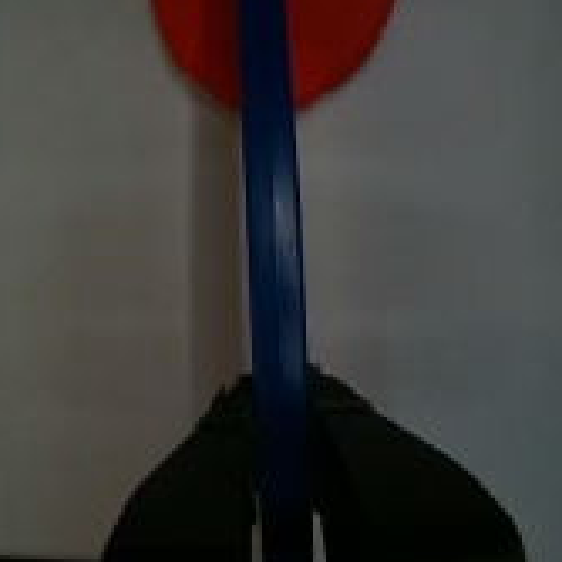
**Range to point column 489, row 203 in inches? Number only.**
7.7

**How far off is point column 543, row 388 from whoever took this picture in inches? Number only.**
7.6

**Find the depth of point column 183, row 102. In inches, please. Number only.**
7.9

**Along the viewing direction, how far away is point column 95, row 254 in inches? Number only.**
7.9

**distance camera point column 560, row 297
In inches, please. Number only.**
7.6

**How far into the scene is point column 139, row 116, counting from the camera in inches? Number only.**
7.9

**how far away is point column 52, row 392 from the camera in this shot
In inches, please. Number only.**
7.8

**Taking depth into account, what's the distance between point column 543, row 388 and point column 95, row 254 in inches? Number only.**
6.7

